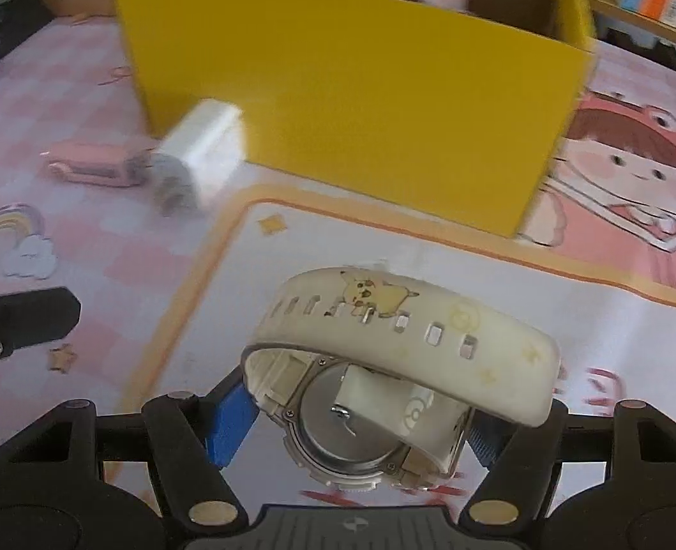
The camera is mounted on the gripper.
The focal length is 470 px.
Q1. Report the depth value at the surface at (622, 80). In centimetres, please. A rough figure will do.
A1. Roughly 37 centimetres.

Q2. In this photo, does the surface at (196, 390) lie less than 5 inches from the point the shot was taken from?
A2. No.

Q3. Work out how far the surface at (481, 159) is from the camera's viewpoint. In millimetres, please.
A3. Roughly 216 millimetres.

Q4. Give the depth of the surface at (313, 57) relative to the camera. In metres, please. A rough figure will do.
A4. Roughly 0.20 metres.

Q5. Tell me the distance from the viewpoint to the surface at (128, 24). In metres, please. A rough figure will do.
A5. Roughly 0.22 metres.

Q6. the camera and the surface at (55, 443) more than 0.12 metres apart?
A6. No.

